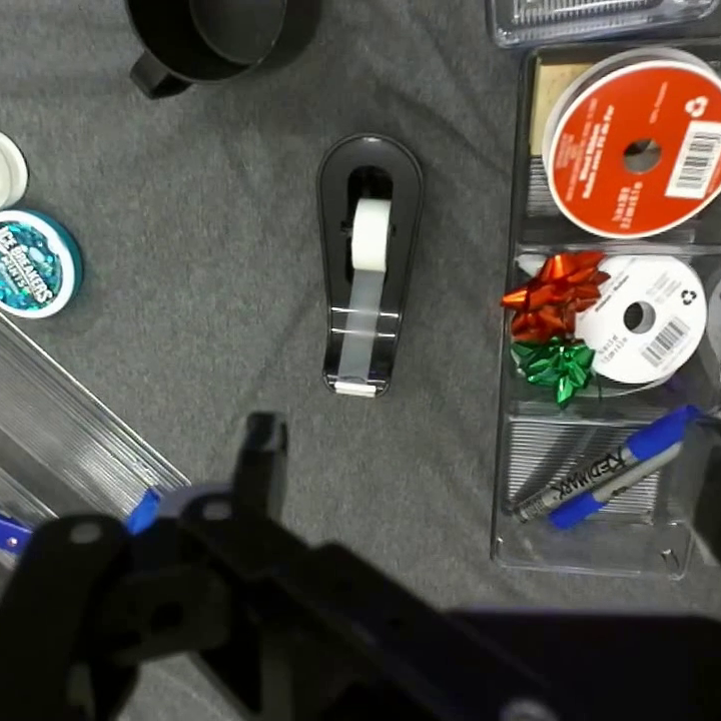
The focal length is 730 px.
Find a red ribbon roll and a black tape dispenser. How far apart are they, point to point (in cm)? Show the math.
Red ribbon roll: pixel (637, 185), depth ≈ 40.7 cm
Black tape dispenser: pixel (371, 264), depth ≈ 43.9 cm
Offset across the image ≈ 15.2 cm
Depth offset = 43.9 - 40.7 = 3.2 cm
Distance = √(offset across the image² + depth offset²) = √(15.2² + 3.2²) = 15.5 cm
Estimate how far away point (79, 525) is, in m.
0.106
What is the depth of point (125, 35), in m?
0.473
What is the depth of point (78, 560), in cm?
10.0
